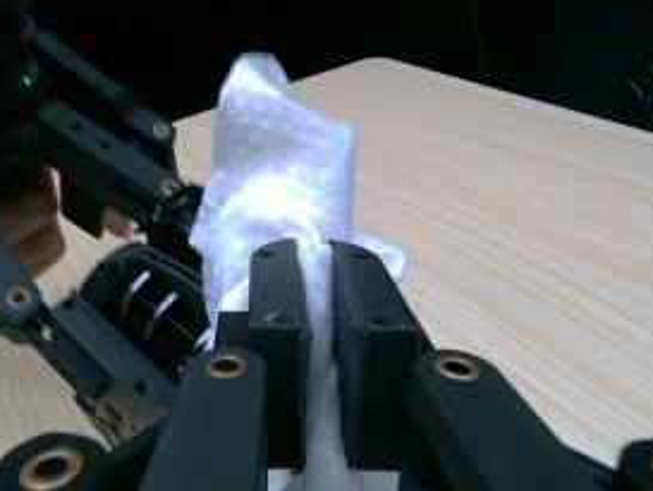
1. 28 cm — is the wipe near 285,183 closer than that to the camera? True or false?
true
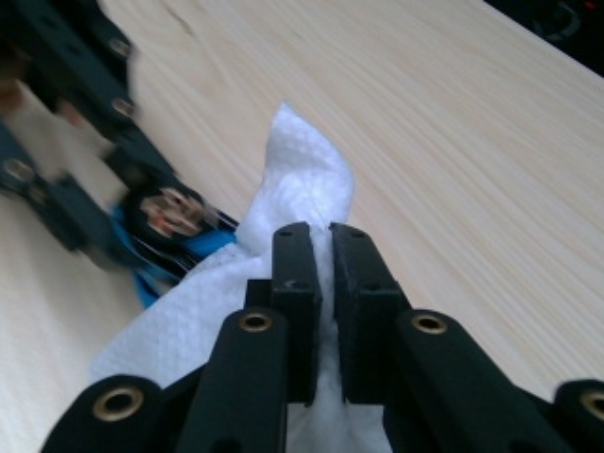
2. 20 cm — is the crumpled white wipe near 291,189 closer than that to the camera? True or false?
true
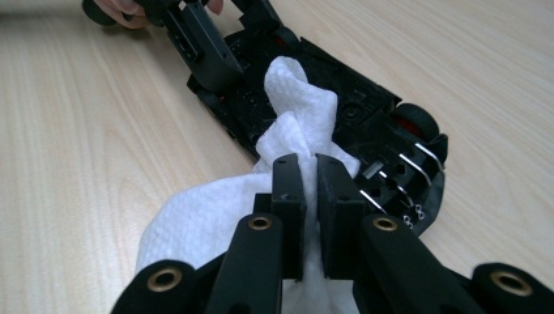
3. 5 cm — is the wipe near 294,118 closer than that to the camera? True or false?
false
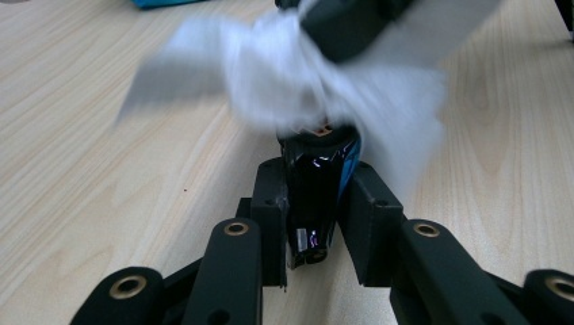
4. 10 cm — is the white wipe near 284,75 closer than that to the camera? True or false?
true
